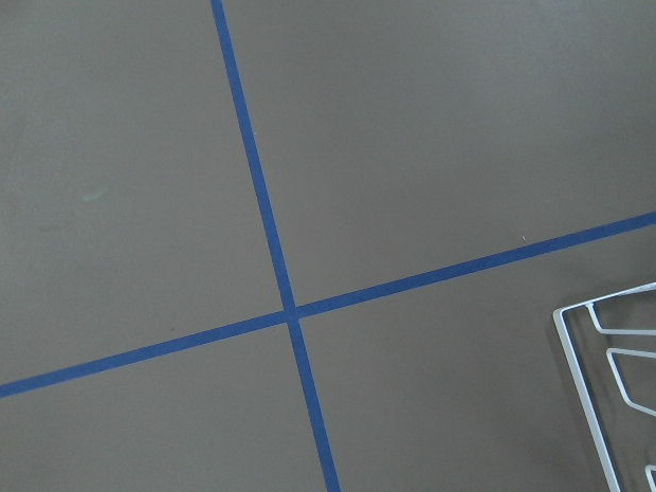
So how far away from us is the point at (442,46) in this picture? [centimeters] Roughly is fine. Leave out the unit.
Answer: 44
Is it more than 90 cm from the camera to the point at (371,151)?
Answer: no
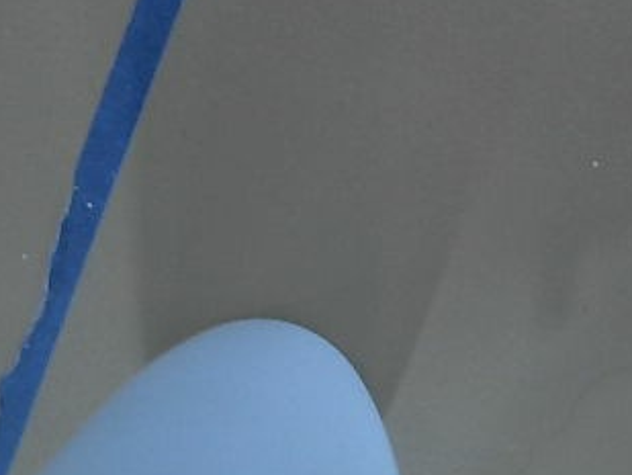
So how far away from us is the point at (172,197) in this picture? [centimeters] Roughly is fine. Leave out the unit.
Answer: 23
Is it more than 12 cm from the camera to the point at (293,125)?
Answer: yes
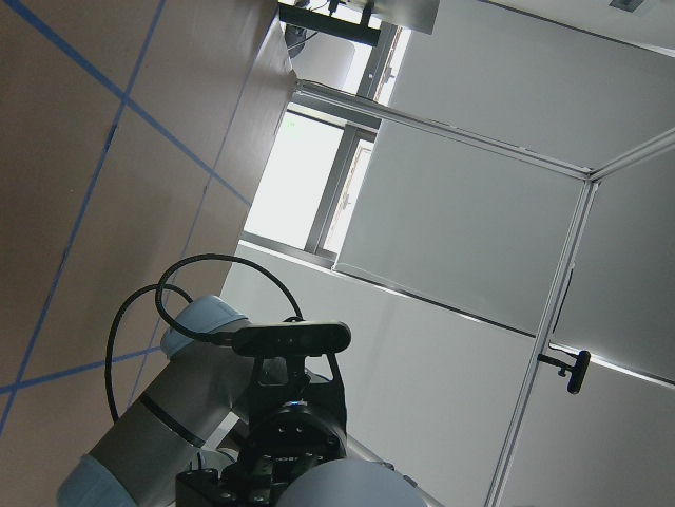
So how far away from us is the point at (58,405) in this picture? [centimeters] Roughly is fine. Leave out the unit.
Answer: 74
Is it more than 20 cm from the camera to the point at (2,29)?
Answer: yes
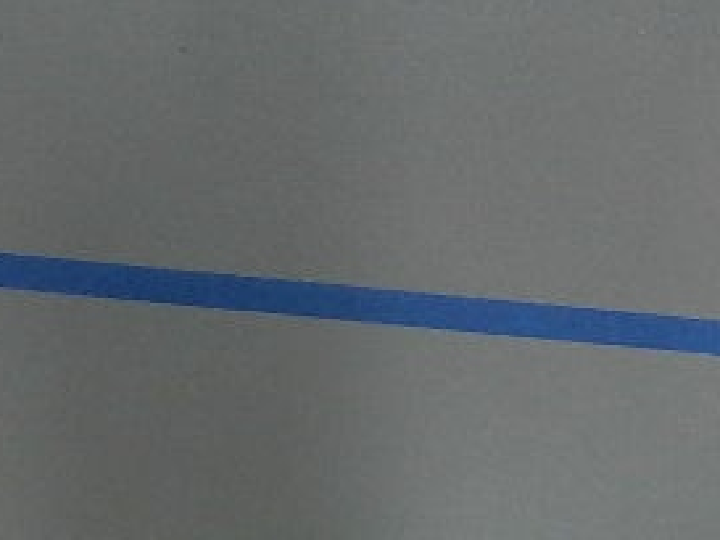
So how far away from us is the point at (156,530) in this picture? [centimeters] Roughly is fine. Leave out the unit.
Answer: 36
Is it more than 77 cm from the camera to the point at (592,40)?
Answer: no
